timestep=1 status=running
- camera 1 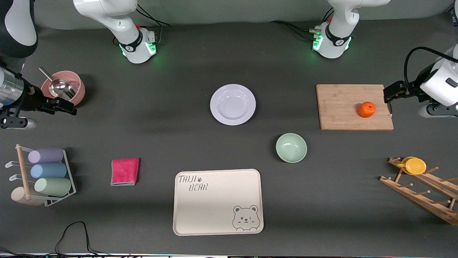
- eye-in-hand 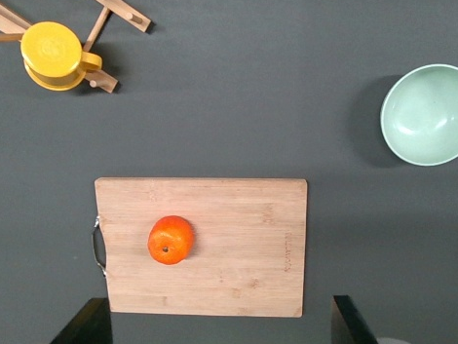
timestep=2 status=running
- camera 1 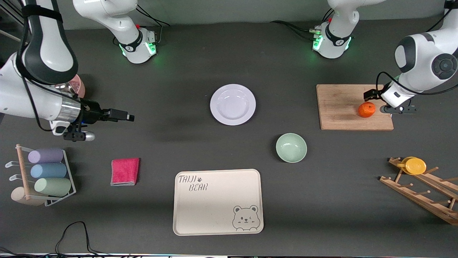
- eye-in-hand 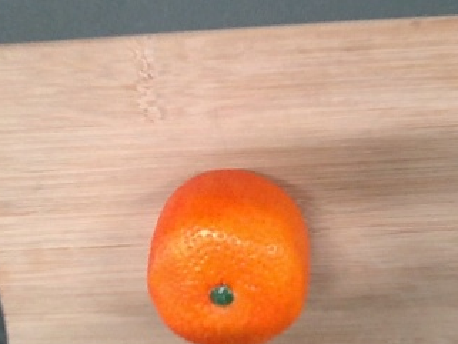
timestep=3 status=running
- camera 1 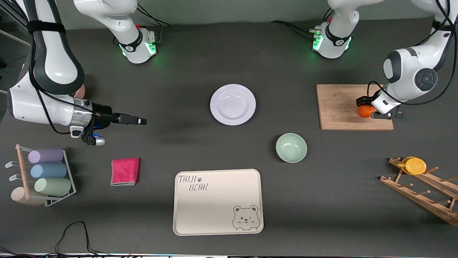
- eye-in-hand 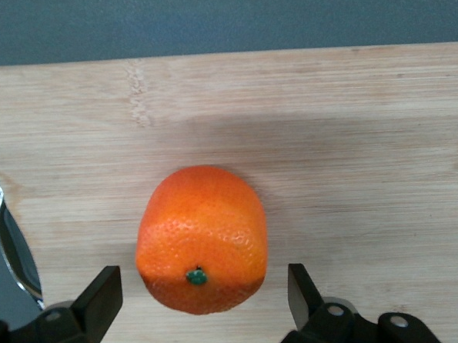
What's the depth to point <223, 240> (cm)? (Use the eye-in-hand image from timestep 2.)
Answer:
19.8
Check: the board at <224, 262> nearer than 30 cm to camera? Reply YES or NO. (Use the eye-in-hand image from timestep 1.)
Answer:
NO
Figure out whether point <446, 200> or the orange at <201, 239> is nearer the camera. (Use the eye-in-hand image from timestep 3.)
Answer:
orange at <201, 239>
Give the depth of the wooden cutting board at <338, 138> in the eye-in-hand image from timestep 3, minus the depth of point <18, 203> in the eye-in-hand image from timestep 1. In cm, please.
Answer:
-47.6
